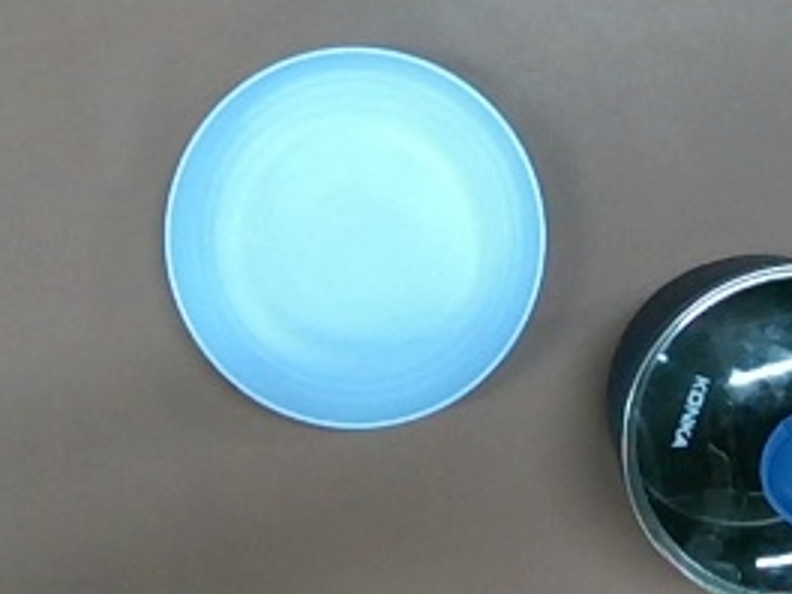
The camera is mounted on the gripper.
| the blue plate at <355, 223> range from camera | 63.4 cm |
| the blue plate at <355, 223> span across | 20.0 cm |
